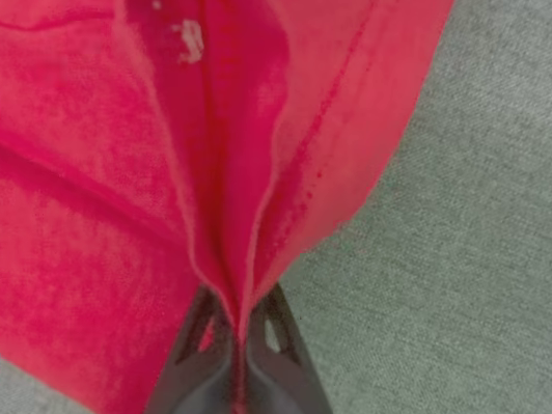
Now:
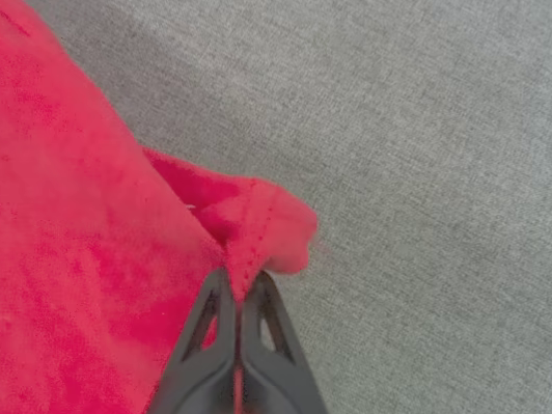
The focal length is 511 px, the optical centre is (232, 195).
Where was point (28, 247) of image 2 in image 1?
out of view
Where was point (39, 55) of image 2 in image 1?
out of view
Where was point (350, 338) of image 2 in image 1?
out of view
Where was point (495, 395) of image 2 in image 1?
out of view
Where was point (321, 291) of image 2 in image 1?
out of view
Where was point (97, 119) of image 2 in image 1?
out of view
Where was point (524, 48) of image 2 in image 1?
out of view
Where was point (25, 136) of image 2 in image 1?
out of view
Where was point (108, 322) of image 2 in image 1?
out of view
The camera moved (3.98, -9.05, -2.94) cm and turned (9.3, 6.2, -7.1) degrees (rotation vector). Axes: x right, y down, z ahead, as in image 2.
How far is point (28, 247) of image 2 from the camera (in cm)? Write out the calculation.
In image 1: out of view, so can't triangulate
Estimated depth ≈ 17.6 cm
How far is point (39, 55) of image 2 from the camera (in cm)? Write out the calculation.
In image 1: out of view, so can't triangulate
Estimated depth ≈ 17.7 cm
